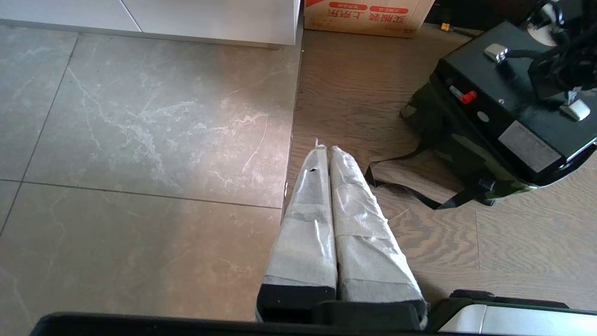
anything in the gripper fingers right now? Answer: no, nothing held
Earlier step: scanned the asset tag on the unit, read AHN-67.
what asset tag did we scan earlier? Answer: AHN-67
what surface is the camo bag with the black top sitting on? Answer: The camo bag is on the brown wood-look floor.
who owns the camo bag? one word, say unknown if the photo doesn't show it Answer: unknown
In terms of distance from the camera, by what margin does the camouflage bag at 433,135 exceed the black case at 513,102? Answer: About 8.9cm.
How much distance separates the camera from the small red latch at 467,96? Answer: The camera is 55.7cm from the small red latch at 467,96.
